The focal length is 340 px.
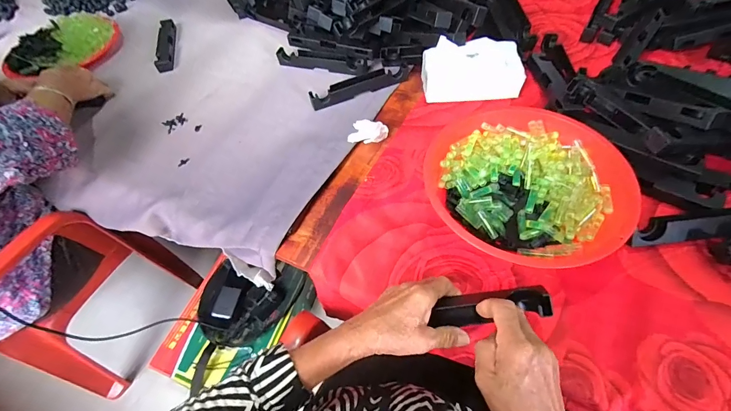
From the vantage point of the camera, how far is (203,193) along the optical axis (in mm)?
560

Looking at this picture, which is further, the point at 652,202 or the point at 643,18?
the point at 643,18

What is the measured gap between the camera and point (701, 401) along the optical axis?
1.185 ft

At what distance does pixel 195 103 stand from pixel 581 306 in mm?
743

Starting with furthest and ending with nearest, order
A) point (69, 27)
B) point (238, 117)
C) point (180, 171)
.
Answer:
point (69, 27), point (238, 117), point (180, 171)

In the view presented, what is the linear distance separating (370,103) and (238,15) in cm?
50.6

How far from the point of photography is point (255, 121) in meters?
0.651

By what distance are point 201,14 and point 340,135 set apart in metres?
0.646

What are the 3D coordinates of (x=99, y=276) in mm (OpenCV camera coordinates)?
(-585, 157, 753)

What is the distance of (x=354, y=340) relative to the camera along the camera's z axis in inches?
13.29

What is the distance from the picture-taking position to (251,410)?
0.315 metres

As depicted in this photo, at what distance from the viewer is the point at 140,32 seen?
2.839 feet

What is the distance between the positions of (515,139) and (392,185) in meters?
0.189

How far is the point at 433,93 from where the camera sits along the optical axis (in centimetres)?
62.4

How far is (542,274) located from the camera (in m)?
0.432

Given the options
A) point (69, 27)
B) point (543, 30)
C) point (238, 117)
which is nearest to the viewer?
point (238, 117)

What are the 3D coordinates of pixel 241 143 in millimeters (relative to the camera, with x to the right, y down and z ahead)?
(-223, -112, 614)

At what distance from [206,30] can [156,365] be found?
84.0 centimetres

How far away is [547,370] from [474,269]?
16.6 centimetres

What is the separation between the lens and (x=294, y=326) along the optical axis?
465mm

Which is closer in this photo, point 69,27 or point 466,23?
point 466,23

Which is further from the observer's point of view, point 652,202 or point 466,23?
point 466,23

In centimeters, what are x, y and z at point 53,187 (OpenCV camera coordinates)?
(-58.8, -3.5, 64.7)
